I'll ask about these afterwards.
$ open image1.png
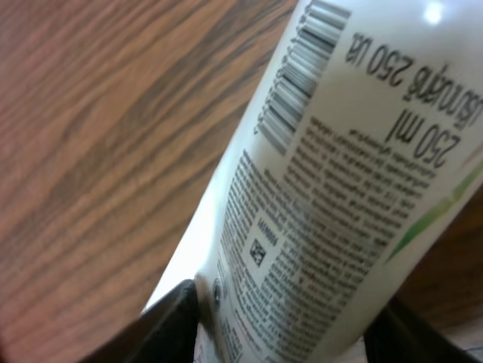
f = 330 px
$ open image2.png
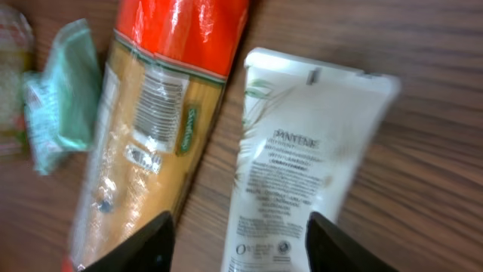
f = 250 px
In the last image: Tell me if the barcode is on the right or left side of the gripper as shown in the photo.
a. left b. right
a.
